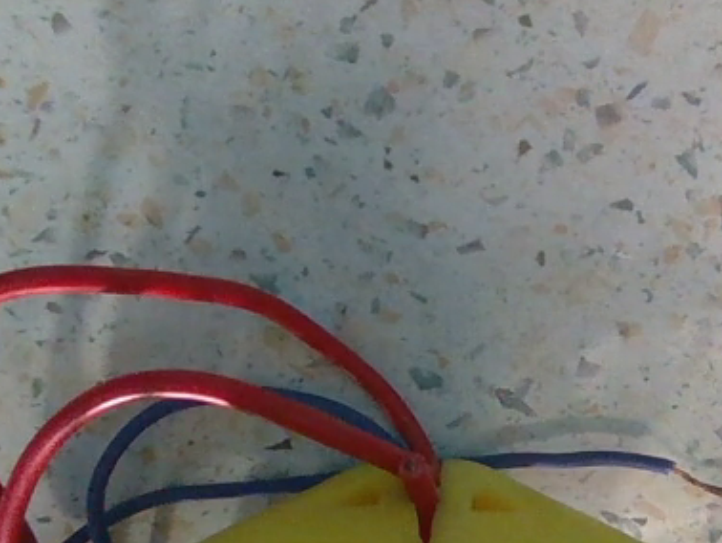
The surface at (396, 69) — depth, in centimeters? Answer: 8.9
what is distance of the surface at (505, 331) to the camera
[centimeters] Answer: 9.5
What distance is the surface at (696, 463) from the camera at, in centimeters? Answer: 10.0
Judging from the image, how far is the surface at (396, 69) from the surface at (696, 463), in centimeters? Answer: 6.7
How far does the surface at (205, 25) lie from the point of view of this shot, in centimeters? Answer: 8.7
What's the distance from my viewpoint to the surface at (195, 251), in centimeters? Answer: 9.1
